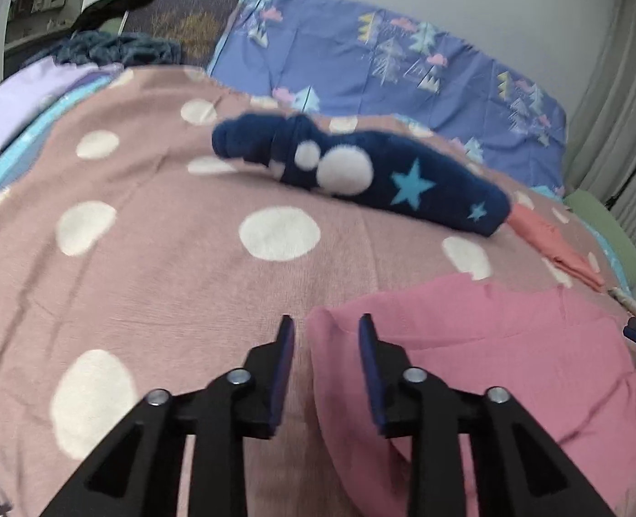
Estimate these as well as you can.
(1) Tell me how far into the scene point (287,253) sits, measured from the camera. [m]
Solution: 0.217 meters.
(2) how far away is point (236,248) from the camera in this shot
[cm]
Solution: 21.0 centimeters.
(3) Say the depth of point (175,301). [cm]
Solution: 16.7 centimeters.
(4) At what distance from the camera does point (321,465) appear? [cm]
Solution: 11.5 centimeters.
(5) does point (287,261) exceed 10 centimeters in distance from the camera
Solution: Yes.
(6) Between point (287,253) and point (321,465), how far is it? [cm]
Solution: 15.2 centimeters.
